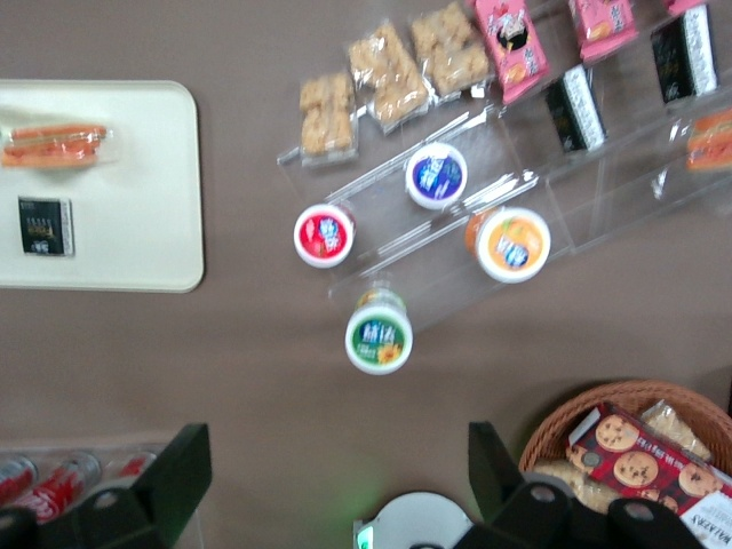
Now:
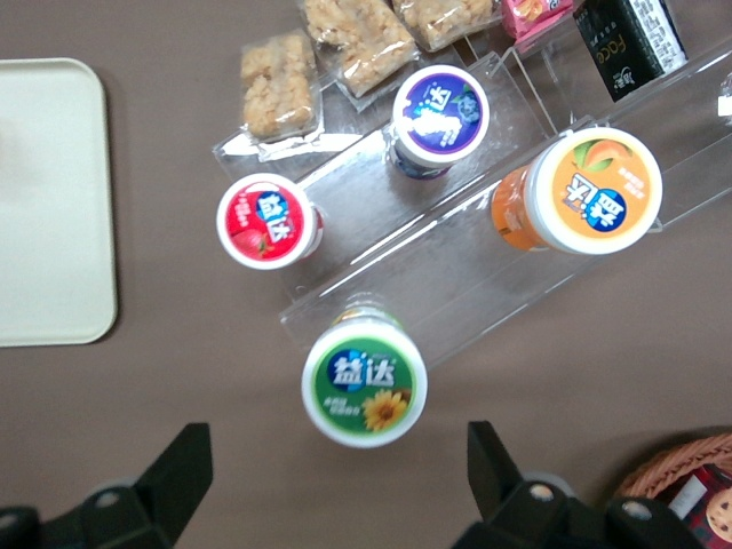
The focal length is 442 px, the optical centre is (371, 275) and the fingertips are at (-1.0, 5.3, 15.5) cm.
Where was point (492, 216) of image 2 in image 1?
[465, 239]
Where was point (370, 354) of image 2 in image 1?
[383, 323]
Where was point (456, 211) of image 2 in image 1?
[444, 230]
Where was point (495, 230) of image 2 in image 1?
[466, 248]
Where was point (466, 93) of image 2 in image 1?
[452, 163]
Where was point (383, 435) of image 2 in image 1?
[387, 365]
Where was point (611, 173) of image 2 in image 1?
[521, 235]
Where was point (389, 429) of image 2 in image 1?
[390, 362]
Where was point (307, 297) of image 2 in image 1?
[345, 280]
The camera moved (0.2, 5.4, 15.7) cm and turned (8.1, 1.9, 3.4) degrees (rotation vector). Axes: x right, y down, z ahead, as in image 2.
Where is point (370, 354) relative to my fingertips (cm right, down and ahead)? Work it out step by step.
Same point in image 1: (383, 323)
Lens distortion: small
With the camera's turn undone = (383, 323) rotated by (-8.1, -1.9, -3.4) degrees = (373, 387)
Disparity in y = 387 - 354 = 33 px
Pixels from centre = 387 - 275 = 112 px
Depth = (focal length × move down - pixels from centre × move ahead) / disparity = (442 × 5.4 - 112 × 15.7) / 33 = (2386.8 - 1758.4) / 33 = 628.4 / 33 = 19.0 cm
Right of the camera = (x - centre x) × depth / focal length = (370 - 371) × 19.0 / 442 = 0.0 cm
Down from the camera = (y - centre y) × depth / focal length = (354 - 275) × 19.0 / 442 = 3.4 cm
Offset = (right, down, depth) - fingertips = (0.0, 3.4, 19.0) - (-1.0, 5.3, 15.5) = (1.0, -1.9, 3.5) cm
Is that point where the fingertips would close? no
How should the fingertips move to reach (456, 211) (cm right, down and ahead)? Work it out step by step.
Same point in image 1: (444, 230)
Lens distortion: small
With the camera's turn undone = (444, 230) rotated by (-8.1, -1.9, -3.4) degrees = (428, 289)
Disparity in y = 289 - 211 = 78 px
Pixels from centre = 289 - 275 = 14 px
Depth = (focal length × move down - pixels from centre × move ahead) / disparity = (442 × 5.4 - 14 × 15.7) / 78 = (2386.8 - 219.8) / 78 = 2167 / 78 = 27.8 cm
Right of the camera = (x - centre x) × depth / focal length = (456 - 371) × 27.8 / 442 = 5.3 cm
Down from the camera = (y - centre y) × depth / focal length = (211 - 275) × 27.8 / 442 = -4.0 cm
Offset = (right, down, depth) - fingertips = (5.3, -4.0, 27.8) - (-1.0, 5.3, 15.5) = (6.3, -9.3, 12.3) cm
Is that point where the fingertips would close? no
